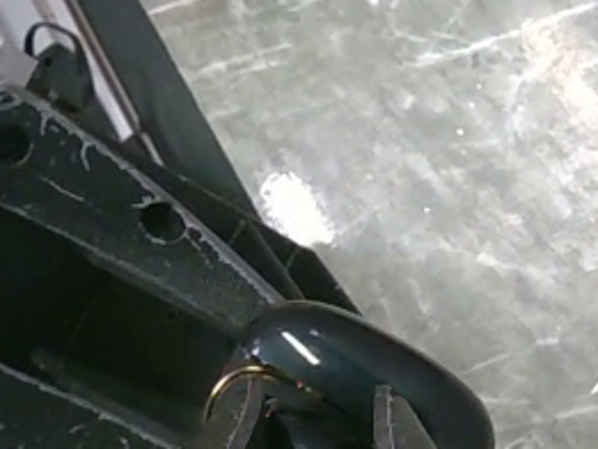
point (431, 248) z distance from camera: 0.47 m.
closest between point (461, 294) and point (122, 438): Point (122, 438).
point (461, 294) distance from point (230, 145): 0.16 m.
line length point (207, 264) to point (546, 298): 0.29 m.
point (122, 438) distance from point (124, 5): 0.44 m.
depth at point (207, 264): 0.19 m.
